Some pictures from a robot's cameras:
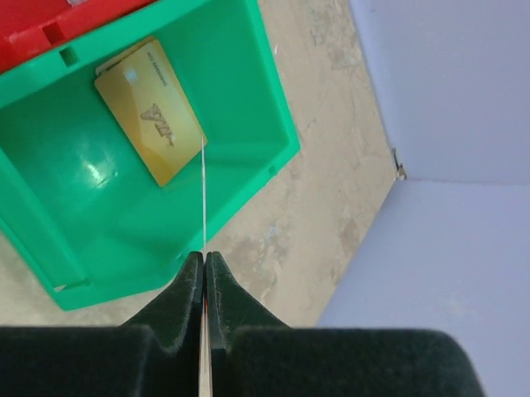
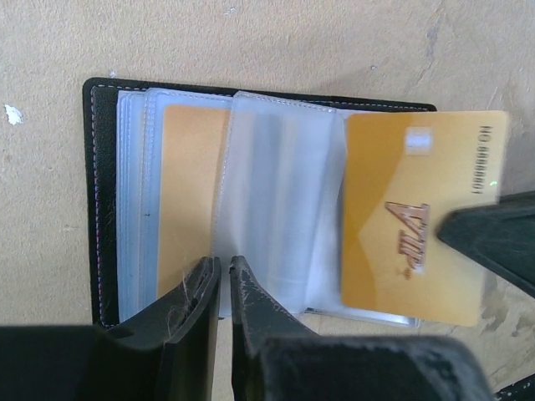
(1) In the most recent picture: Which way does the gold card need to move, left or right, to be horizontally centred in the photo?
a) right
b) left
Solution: b)
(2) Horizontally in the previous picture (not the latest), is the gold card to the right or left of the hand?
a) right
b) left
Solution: b)
